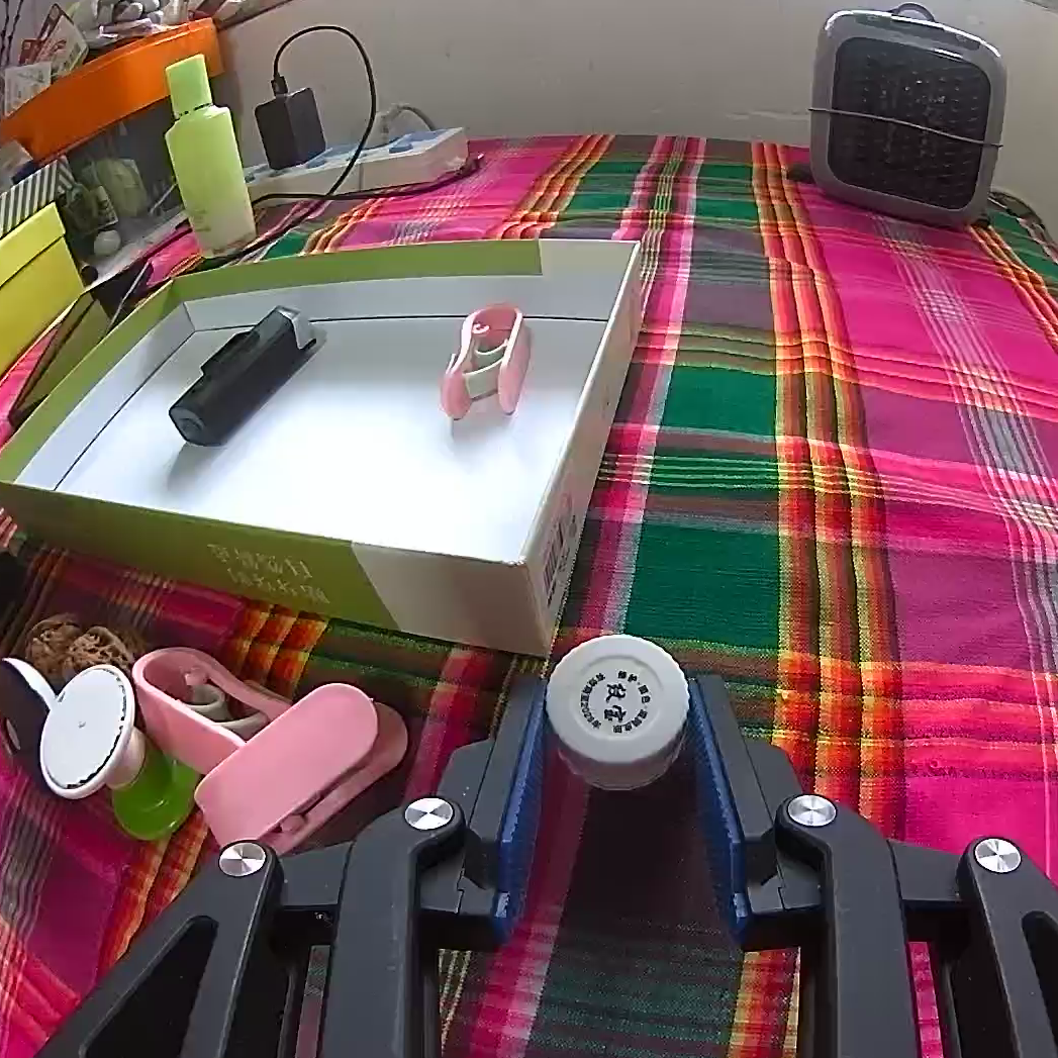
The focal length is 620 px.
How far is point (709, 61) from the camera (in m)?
0.445
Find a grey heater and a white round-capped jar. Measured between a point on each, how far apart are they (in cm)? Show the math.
Grey heater: at (909, 114), depth ≈ 26.8 cm
White round-capped jar: at (616, 705), depth ≈ 11.3 cm
Gap across the image ≈ 32.6 cm
Depth gap = 26.8 - 11.3 = 15.5 cm
Total distance = sqrt(gap across the image^2 + depth gap^2) = sqrt(32.6^2 + 15.5^2) = 36.1 cm
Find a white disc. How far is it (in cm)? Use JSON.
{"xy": [91, 731], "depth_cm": 9.6}
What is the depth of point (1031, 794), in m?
0.110
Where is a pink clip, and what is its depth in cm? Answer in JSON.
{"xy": [283, 741], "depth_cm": 10.6}
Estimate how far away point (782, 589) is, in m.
0.152
